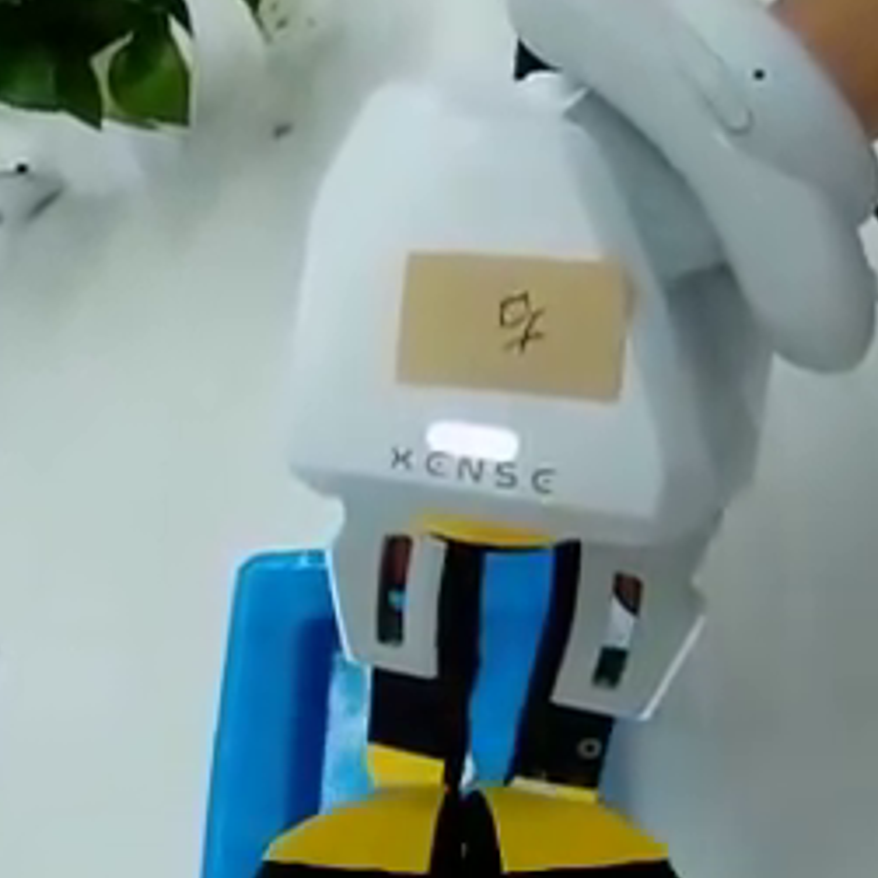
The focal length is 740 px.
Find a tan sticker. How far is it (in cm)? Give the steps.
Pixel: (487, 320)
Opposite edges: (400, 316), (623, 333)
Span in pixels = √((623 - 400)² + (333 - 316)²) = 224 px
Actual span ≈ 2.5 cm
Depth = focal length × actual span / span in pixels = 740 × 2.5 / 224 = 8.3 cm
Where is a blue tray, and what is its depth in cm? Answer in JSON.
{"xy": [292, 680], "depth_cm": 28.4}
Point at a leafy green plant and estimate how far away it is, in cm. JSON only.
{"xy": [43, 5], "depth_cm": 36.1}
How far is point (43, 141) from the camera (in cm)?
51.7
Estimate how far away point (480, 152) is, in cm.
8.3
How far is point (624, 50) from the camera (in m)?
0.07
